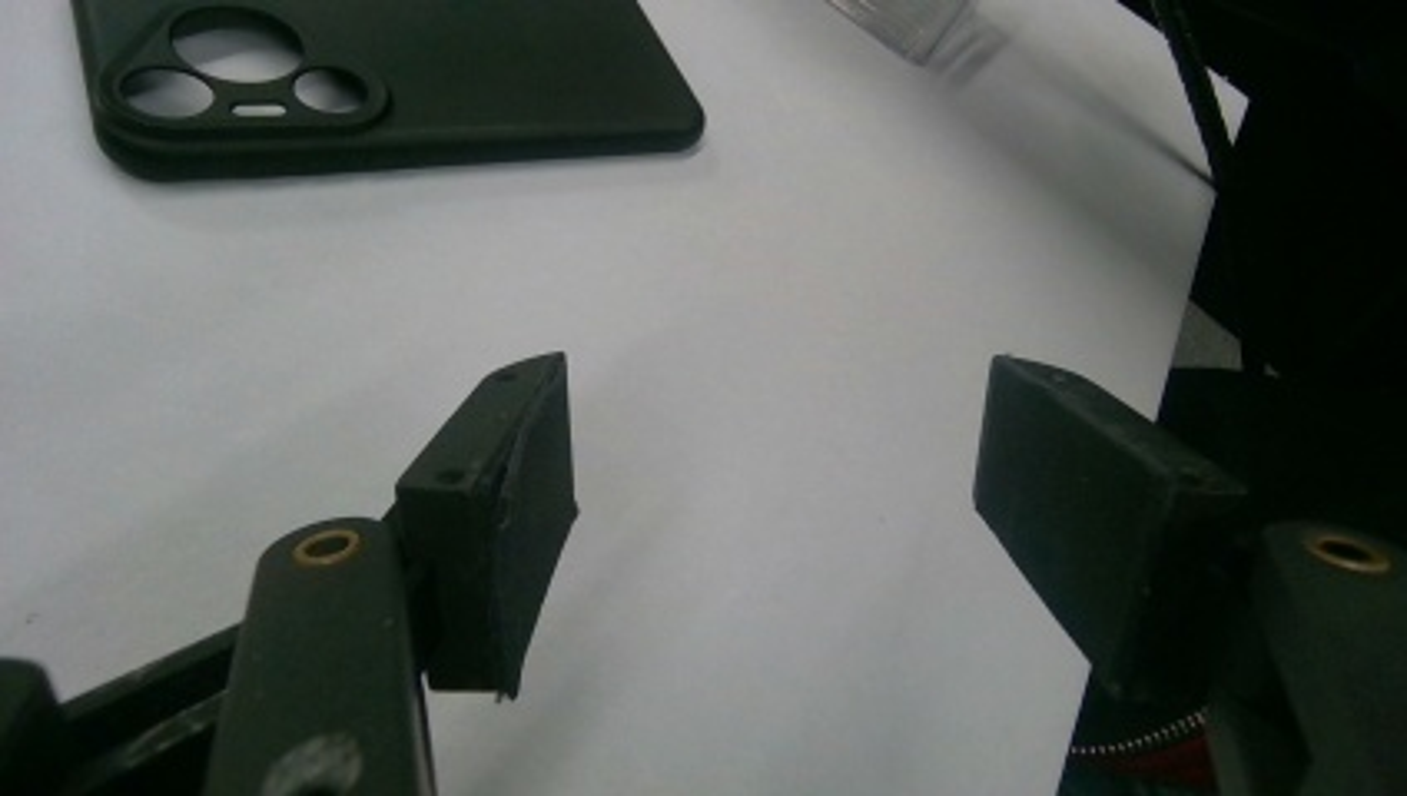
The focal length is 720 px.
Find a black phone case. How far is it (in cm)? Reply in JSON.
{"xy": [499, 77], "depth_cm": 21.6}
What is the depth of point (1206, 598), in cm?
7.2
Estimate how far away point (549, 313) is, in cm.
19.1
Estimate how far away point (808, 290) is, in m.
0.230
